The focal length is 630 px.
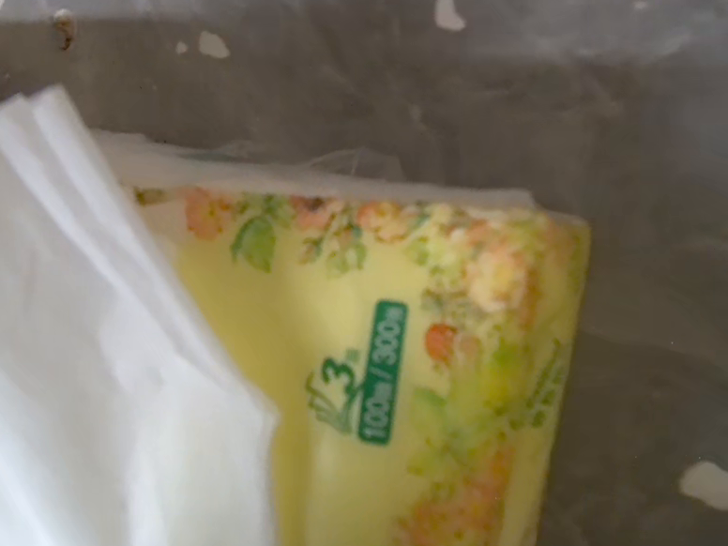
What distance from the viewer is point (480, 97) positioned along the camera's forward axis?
0.382ft

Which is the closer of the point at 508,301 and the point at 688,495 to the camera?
the point at 508,301

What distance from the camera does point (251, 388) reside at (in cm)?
7.9

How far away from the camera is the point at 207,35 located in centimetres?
14.1

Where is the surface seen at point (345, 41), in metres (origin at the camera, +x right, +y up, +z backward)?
(-0.004, 0.042, -0.127)

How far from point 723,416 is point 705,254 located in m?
0.023

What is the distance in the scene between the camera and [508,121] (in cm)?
11.5

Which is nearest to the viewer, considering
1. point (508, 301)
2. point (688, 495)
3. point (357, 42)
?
point (508, 301)

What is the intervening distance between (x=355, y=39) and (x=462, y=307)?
7.1 centimetres

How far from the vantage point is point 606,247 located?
0.109 metres

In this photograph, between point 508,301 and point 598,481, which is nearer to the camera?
point 508,301

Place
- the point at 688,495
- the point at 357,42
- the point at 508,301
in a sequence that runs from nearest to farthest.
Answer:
the point at 508,301 → the point at 688,495 → the point at 357,42

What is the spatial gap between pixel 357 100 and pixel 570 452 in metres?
0.072

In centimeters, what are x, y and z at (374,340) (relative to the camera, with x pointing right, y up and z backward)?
(0.1, -0.8, -7.6)

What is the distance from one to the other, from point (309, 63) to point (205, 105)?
0.091 feet

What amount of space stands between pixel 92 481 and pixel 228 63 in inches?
3.51

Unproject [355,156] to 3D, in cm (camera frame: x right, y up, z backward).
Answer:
(-0.2, 2.1, -12.7)

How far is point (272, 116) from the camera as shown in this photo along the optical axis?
0.135 m

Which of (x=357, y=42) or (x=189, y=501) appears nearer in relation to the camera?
(x=189, y=501)

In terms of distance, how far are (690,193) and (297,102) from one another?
0.073 meters

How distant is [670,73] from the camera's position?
4.11 inches

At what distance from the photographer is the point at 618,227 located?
0.355 feet

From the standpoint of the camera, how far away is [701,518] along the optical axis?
0.105m
